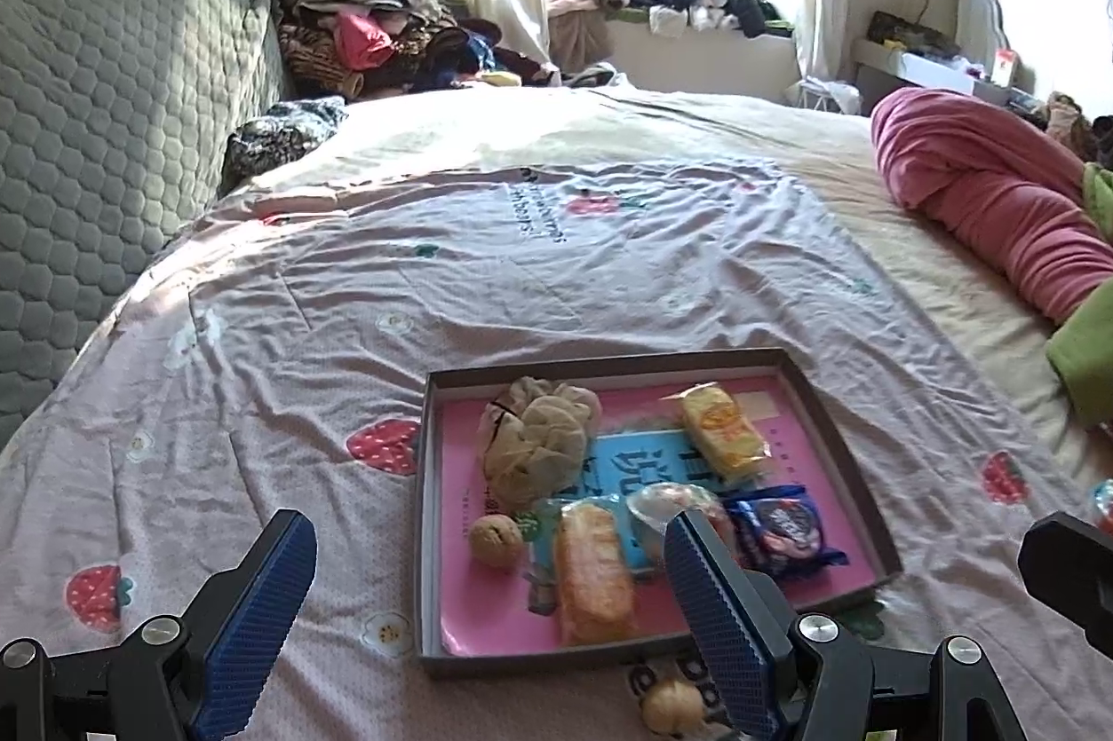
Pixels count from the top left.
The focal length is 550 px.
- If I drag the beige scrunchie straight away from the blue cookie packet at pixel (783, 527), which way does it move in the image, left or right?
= left
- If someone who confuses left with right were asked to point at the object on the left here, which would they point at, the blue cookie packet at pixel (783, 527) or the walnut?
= the blue cookie packet
